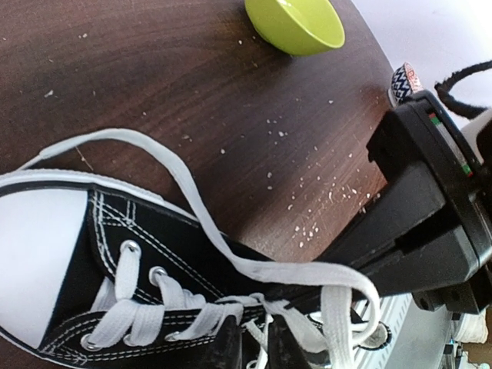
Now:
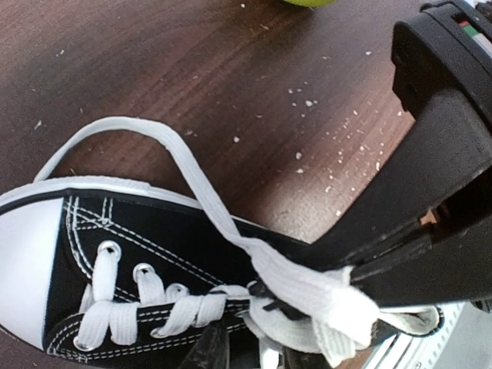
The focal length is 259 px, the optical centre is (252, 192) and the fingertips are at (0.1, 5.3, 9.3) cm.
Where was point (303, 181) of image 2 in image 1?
[271, 196]
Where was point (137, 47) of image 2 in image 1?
[152, 52]
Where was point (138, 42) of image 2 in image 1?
[154, 49]
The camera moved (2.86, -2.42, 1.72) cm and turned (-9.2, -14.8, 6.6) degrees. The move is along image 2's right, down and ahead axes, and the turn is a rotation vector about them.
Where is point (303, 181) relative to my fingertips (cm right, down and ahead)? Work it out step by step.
Same point in image 1: (271, 196)
Lens distortion: small
Corrected for the turn = (271, 196) rotated by (9.2, 14.8, -6.6) degrees = (340, 147)
Parallax in x = 340 − 303 = 37 px
Pixels from centre = 340 − 252 = 88 px
Depth = (focal length × move right − pixels from centre × move ahead) ÷ parallax = (259 × 2.86 − 88 × 1.72) ÷ 37 = (740.74 − 151.36) ÷ 37 = 589.38 ÷ 37 = 15.9 cm
Right of the camera = (x − centre x) × depth ÷ focal length = (303 − 252) × 15.9 ÷ 259 = 3.1 cm
Down from the camera = (y − centre y) × depth ÷ focal length = (181 − 192) × 15.9 ÷ 259 = -0.7 cm
Offset = (right, down, depth) − fingertips = (3.1, -0.7, 15.9) − (0.1, 5.3, 9.3) = (3.0, -6.0, 6.6) cm
If I closed now, would that point be between the fingertips? no
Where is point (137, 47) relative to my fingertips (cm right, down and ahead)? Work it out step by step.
Same point in image 1: (152, 52)
Lens distortion: large, but it has little effect on this depth
Corrected for the turn = (152, 52) rotated by (9.2, 14.8, -6.6) degrees = (199, 15)
Parallax in x = 199 − 137 = 62 px
Pixels from centre = 199 − 252 = -53 px
Depth = (focal length × move right − pixels from centre × move ahead) ÷ parallax = (259 × 2.86 − (-53) × 1.72) ÷ 62 = (740.74 − (-91.16)) ÷ 62 = 831.9 ÷ 62 = 13.4 cm
Right of the camera ≈ -7.2 cm
Down from the camera ≈ -9.1 cm
Offset = (right, down, depth) − fingertips = (-7.2, -9.1, 13.4) − (0.1, 5.3, 9.3) = (-7.3, -14.4, 4.1) cm
If I closed now, would that point be between the fingertips? no
